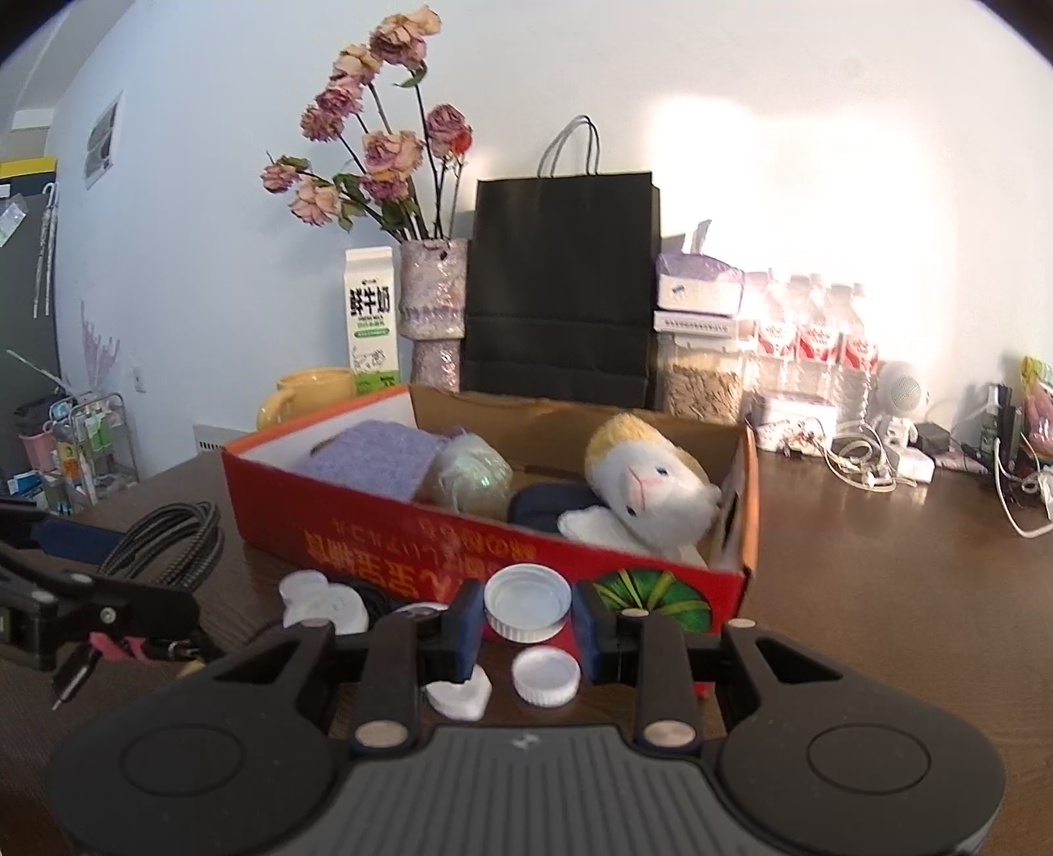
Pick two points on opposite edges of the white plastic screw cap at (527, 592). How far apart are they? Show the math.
Actual span ≈ 2.5 cm
Edge pixels: (527, 563), (527, 644)
Span in pixels = 644 - 563 = 81 px
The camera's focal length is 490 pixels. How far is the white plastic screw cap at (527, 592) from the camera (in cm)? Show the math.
Distance = focal length * actual span / span in pixels = 490 * 2.5 / 81 = 15.1 cm
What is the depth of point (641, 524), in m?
0.261
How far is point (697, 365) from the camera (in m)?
0.555
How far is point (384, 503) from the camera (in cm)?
22.8
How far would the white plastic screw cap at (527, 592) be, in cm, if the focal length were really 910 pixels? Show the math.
Distance = focal length * actual span / span in pixels = 910 * 2.5 / 81 = 28.1 cm
